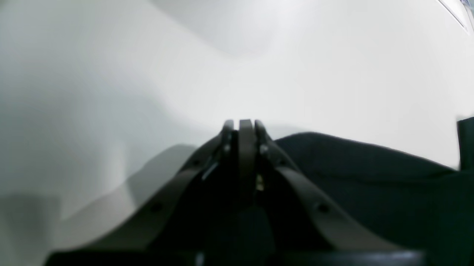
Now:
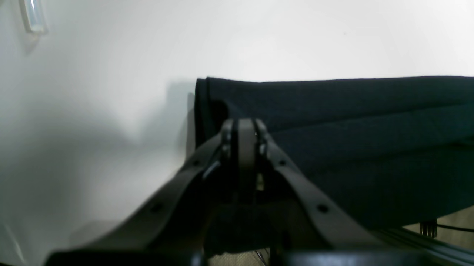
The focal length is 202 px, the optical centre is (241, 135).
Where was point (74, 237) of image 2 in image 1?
out of view
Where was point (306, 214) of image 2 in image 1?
on the gripper
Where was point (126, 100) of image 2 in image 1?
out of view
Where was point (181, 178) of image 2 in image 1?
on the gripper
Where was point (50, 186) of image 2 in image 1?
out of view
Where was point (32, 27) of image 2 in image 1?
out of view
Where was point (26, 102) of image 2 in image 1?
out of view
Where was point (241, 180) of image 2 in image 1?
on the gripper
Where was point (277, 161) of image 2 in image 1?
on the gripper
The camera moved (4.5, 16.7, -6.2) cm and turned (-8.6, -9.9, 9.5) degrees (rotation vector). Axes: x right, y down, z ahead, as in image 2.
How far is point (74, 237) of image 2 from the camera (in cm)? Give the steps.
Match in image 1: out of view, so can't triangulate
Depth by eye ≈ 18.8 cm
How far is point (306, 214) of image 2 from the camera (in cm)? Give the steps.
Match in image 1: it moves with the camera, so can't triangulate
Depth by eye ≈ 6.1 cm
